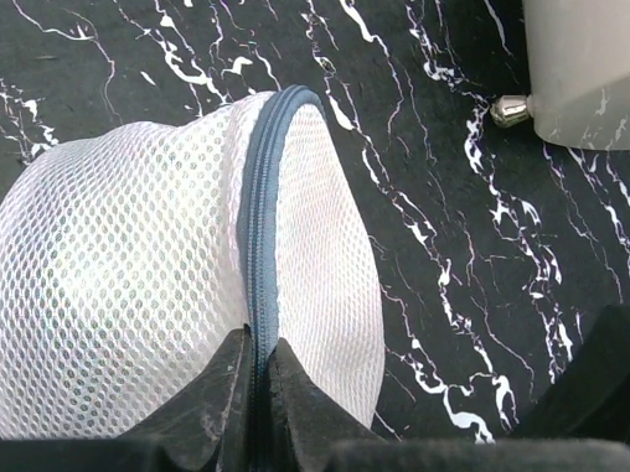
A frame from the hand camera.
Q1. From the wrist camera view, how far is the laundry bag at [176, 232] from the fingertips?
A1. Around 1.6 inches, I'd say.

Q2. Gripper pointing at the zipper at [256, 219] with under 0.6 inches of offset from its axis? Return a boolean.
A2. false

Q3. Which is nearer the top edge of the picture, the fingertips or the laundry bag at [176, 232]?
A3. The laundry bag at [176, 232] is closer to the top edge than the fingertips.

